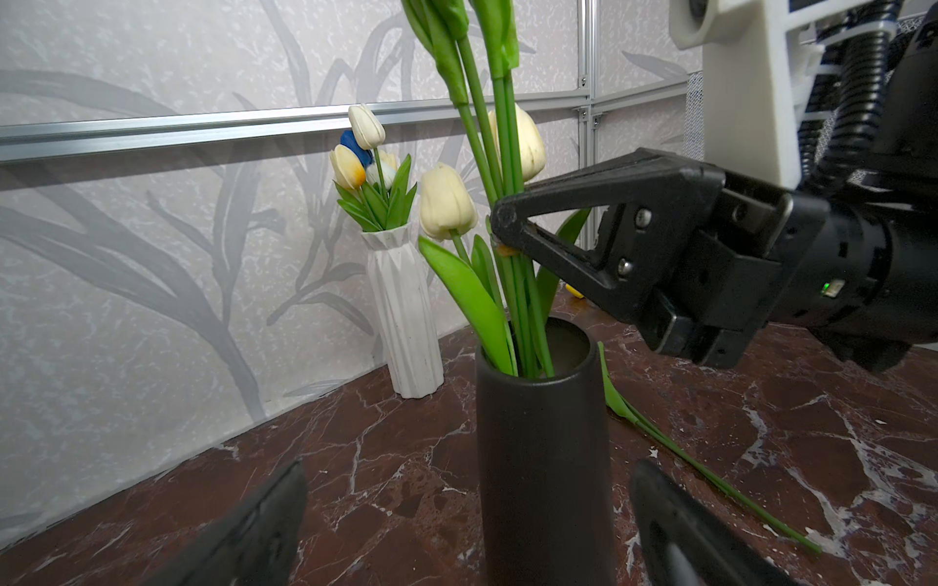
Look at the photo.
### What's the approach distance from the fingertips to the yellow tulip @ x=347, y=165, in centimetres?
~33.1 cm

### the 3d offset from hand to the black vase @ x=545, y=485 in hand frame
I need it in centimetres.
4.2 cm to the right; 7.4 cm down; 5.0 cm forward

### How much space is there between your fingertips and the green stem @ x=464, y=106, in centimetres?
~13.4 cm

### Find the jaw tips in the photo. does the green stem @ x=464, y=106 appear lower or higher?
higher

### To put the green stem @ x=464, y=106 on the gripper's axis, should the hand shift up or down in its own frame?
up

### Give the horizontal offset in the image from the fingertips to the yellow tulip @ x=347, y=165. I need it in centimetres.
13.1 cm to the left

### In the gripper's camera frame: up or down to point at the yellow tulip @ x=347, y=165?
up

